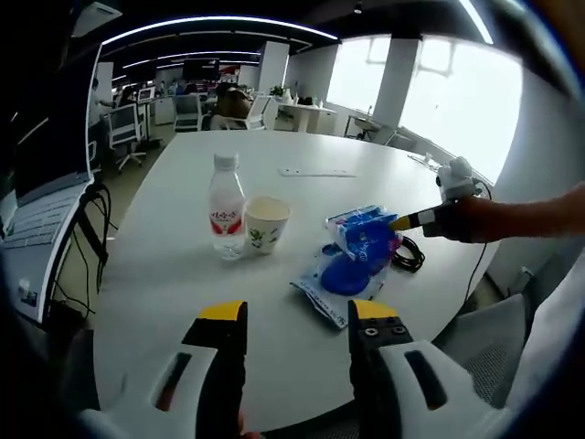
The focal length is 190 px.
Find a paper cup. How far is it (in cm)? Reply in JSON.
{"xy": [267, 212], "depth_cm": 32.4}
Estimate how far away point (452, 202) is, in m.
0.246
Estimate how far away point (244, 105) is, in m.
2.143
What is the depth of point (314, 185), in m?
0.578
